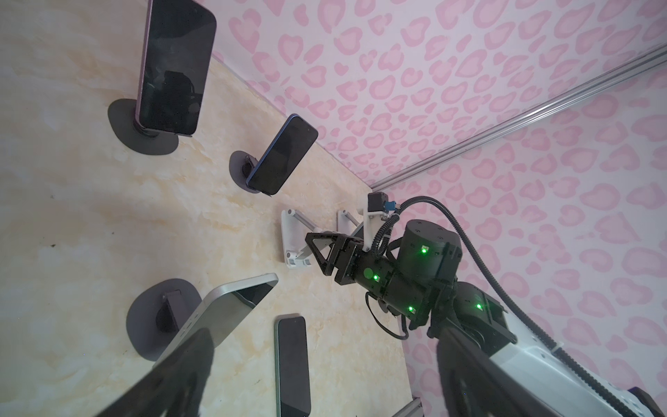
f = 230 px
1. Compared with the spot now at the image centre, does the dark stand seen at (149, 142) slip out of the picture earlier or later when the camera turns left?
later
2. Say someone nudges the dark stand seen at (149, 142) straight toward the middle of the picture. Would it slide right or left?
right
